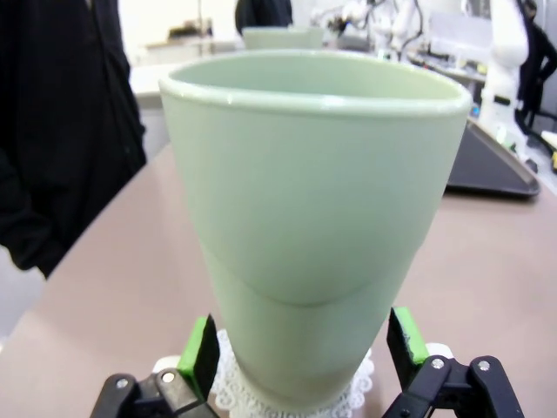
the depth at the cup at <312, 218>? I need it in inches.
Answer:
2.5in, roughly.
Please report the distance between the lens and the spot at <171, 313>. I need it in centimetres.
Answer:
Its depth is about 20.4cm.
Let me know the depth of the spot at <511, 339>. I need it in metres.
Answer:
That's 0.174m.
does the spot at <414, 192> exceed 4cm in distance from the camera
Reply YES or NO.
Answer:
YES
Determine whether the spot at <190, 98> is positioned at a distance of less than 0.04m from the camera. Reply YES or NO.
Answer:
NO
